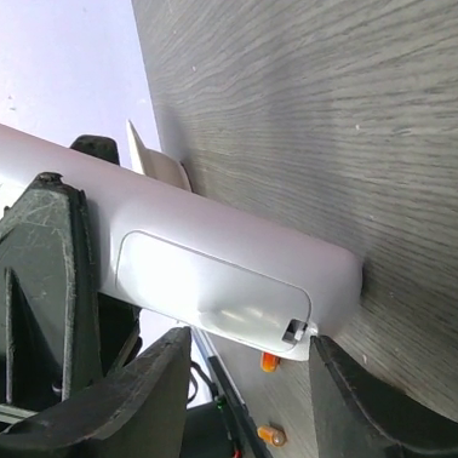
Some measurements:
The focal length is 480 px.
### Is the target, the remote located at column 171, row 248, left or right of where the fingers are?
Left

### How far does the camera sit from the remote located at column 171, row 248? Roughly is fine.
~0.14 m

